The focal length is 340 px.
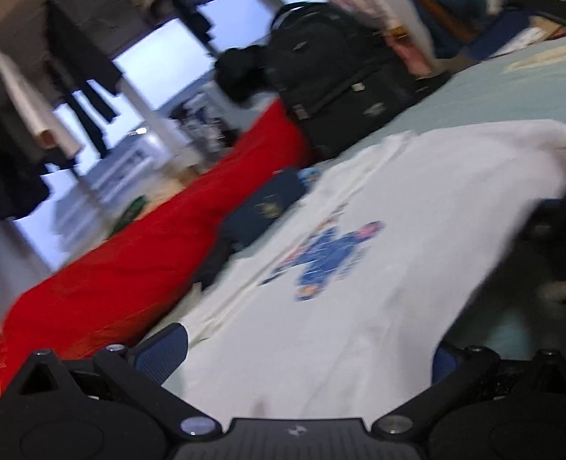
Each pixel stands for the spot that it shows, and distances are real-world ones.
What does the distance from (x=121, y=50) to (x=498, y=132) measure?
301.0cm

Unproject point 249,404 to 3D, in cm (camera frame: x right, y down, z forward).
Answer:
(-2.4, 12.1, 21.0)

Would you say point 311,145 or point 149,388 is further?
point 311,145

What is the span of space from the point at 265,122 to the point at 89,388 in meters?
1.057

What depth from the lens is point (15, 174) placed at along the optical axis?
1.637m

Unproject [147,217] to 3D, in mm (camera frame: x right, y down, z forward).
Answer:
(-456, -47, 1068)

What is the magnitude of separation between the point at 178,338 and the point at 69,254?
2896mm

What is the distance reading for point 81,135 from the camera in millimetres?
2213

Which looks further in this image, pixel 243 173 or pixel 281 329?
pixel 243 173

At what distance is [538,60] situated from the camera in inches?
14.53

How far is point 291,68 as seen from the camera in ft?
2.718

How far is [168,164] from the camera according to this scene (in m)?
2.611

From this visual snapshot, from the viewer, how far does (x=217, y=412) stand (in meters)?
0.226

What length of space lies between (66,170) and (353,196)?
2.800 metres

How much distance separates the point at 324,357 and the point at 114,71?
1756 mm

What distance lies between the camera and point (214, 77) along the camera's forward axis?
195.3 centimetres

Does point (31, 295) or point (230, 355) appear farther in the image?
point (31, 295)

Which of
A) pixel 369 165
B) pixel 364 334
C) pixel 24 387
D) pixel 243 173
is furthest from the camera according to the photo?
pixel 243 173

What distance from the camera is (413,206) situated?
28.3cm

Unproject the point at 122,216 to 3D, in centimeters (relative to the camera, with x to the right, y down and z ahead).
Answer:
(-101.2, -9.4, 195.3)

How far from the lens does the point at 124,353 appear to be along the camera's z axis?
0.094 meters

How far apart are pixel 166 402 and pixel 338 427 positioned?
0.040 meters

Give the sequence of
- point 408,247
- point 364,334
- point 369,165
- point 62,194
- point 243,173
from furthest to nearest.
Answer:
point 62,194, point 243,173, point 369,165, point 408,247, point 364,334
